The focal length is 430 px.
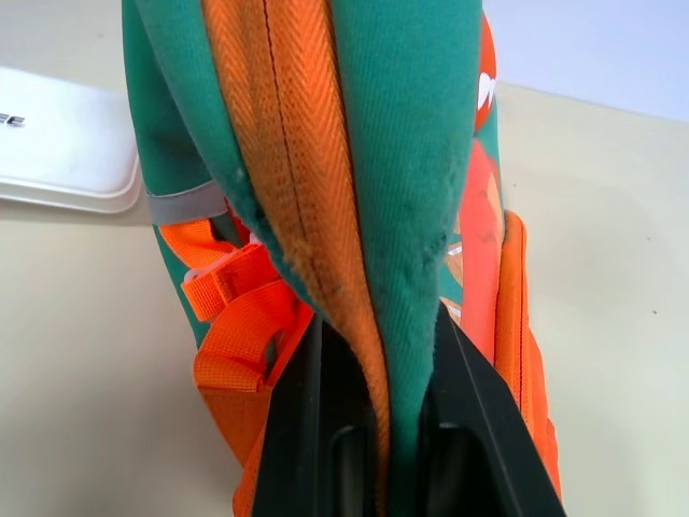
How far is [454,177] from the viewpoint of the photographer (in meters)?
0.060

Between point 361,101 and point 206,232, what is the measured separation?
9.5 cm

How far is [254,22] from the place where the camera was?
0.056 m

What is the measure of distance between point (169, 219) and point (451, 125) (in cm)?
10.6

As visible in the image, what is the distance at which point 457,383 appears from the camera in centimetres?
6.1

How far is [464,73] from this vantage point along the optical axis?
0.203 ft

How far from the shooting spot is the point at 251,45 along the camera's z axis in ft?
0.187

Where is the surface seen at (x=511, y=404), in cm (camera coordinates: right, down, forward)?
(2.4, 2.0, 6.0)

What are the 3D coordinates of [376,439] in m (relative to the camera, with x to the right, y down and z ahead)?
(0.005, 0.025, 0.060)

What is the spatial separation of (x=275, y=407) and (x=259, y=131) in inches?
1.50

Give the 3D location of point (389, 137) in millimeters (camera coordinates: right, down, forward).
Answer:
(6, -16, 57)

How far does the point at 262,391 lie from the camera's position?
106mm

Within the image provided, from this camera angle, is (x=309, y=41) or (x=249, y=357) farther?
(x=249, y=357)

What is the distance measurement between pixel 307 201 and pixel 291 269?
0.010 metres

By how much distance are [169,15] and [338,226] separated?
3.8 centimetres

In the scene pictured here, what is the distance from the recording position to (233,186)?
2.43 inches

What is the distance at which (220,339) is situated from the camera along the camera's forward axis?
11.3cm

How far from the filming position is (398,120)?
2.24 inches

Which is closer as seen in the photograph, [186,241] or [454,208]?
[454,208]
